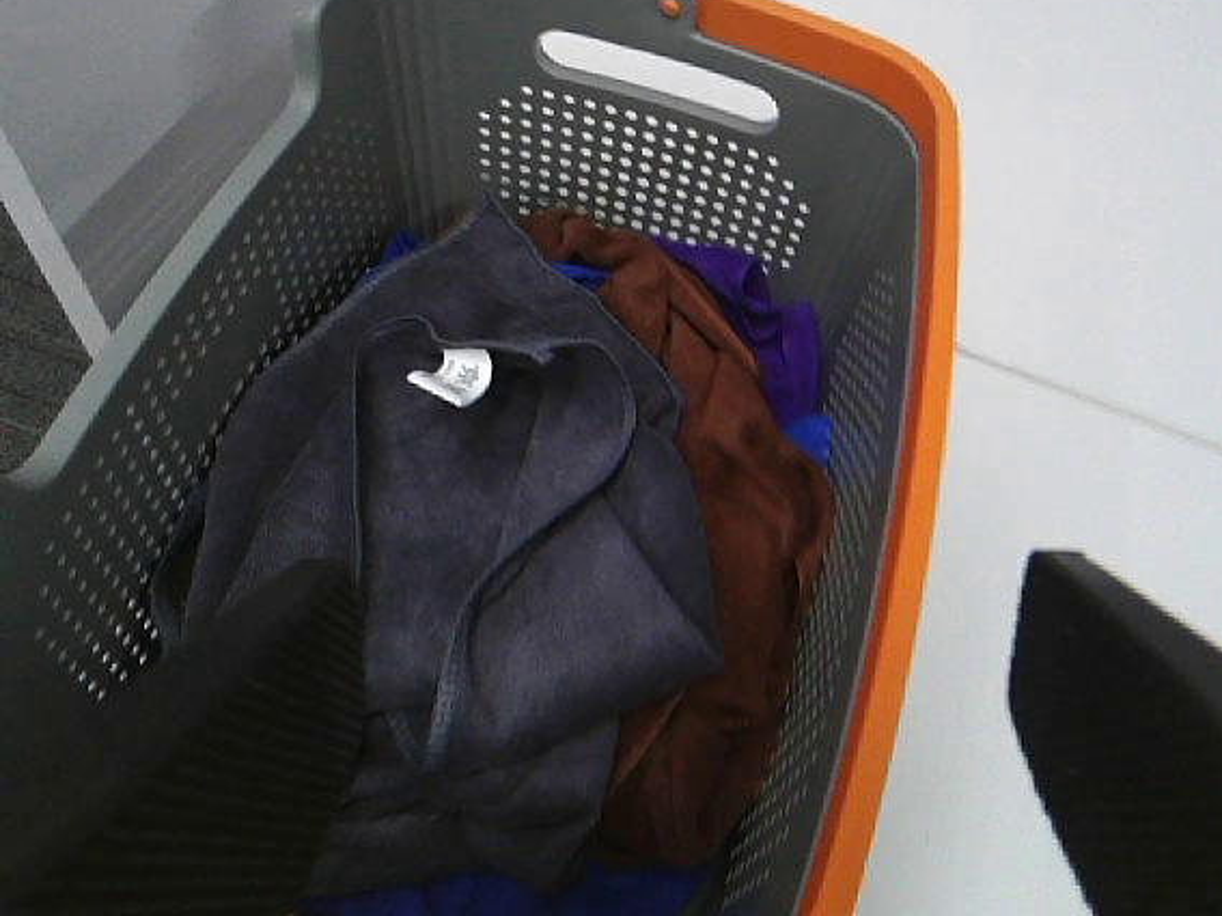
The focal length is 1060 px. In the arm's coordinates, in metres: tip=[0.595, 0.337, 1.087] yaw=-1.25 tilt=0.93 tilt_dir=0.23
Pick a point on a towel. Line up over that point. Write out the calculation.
Towel: pixel (483, 548)
Going straight down, the gripper lands: below the picture
Offset right in the picture: about -0.040 m
Offset up in the picture: about 0.121 m
Picture right, in the arm's axes = (cos(yaw), sin(yaw)) = (cos(-1.25), sin(-1.25)) = (0.315, -0.949)
Picture up, in the arm's axes = (-sin(yaw), cos(yaw)) = (0.949, 0.315)
Move = offset right * picture right + offset up * picture up = -0.040 * (0.315, -0.949) + 0.121 * (0.949, 0.315) = (0.102, 0.076) m
New position = tip + move = (0.595, 0.337) + (0.102, 0.076) = (0.697, 0.413) m
Length of the move = sqrt(0.102^2 + 0.076^2) = 0.127 m
Lined up before the move (within 0.02 m)? 0.127 >= 0.02, so no
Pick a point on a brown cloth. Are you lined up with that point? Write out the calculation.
Brown cloth: pixel (720, 507)
Going straight down, the gripper lands: below the picture
Offset right in the picture: about 0.056 m
Offset up in the picture: about 0.146 m
Picture right, in the arm's axes = (cos(yaw), sin(yaw)) = (cos(-1.25), sin(-1.25)) = (0.315, -0.949)
Picture up, in the arm's axes = (-sin(yaw), cos(yaw)) = (0.949, 0.315)
Move = offset right * picture right + offset up * picture up = 0.056 * (0.315, -0.949) + 0.146 * (0.949, 0.315) = (0.156, -0.007) m
New position = tip + move = (0.595, 0.337) + (0.156, -0.007) = (0.751, 0.330) m
Length of the move = sqrt(0.156^2 + (-0.007)^2) = 0.156 m
Lined up (within 0.02 m)? 0.156 >= 0.02, so no
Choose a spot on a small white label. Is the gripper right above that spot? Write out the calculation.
Small white label: pixel (449, 380)
Going straight down, the gripper lands: below the picture
Offset right in the picture: about -0.060 m
Offset up in the picture: about 0.182 m
Picture right, in the arm's axes = (cos(yaw), sin(yaw)) = (cos(-1.25), sin(-1.25)) = (0.315, -0.949)
Picture up, in the arm's axes = (-sin(yaw), cos(yaw)) = (0.949, 0.315)
Move = offset right * picture right + offset up * picture up = -0.060 * (0.315, -0.949) + 0.182 * (0.949, 0.315) = (0.154, 0.114) m
New position = tip + move = (0.595, 0.337) + (0.154, 0.114) = (0.749, 0.451) m
Length of the move = sqrt(0.154^2 + 0.114^2) = 0.192 m
Lined up (within 0.02 m)? 0.192 >= 0.02, so no
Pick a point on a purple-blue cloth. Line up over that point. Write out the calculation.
Purple-blue cloth: pixel (781, 343)
Going straight down, the gripper lands: below the picture
Offset right in the picture: about 0.098 m
Offset up in the picture: about 0.264 m
Picture right, in the arm's axes = (cos(yaw), sin(yaw)) = (cos(-1.25), sin(-1.25)) = (0.315, -0.949)
Picture up, in the arm's axes = (-sin(yaw), cos(yaw)) = (0.949, 0.315)
Move = offset right * picture right + offset up * picture up = 0.098 * (0.315, -0.949) + 0.264 * (0.949, 0.315) = (0.281, -0.010) m
New position = tip + move = (0.595, 0.337) + (0.281, -0.010) = (0.876, 0.327) m
Length of the move = sqrt(0.281^2 + (-0.010)^2) = 0.281 m
Lined up before the move (within 0.02 m)? 0.281 >= 0.02, so no
